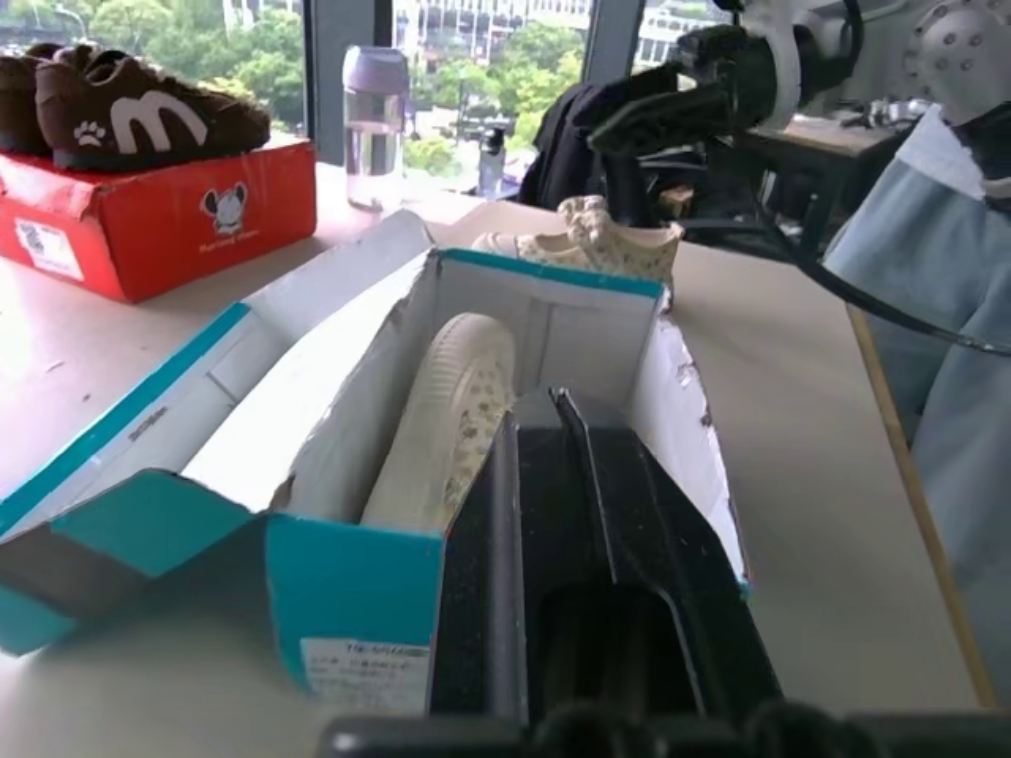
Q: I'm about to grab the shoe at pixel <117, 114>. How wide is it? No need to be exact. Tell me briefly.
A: The real-world width of the shoe at pixel <117, 114> is close to 6 cm.
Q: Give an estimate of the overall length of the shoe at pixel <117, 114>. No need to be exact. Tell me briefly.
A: Along its longest axis, the shoe at pixel <117, 114> measures 14 cm.
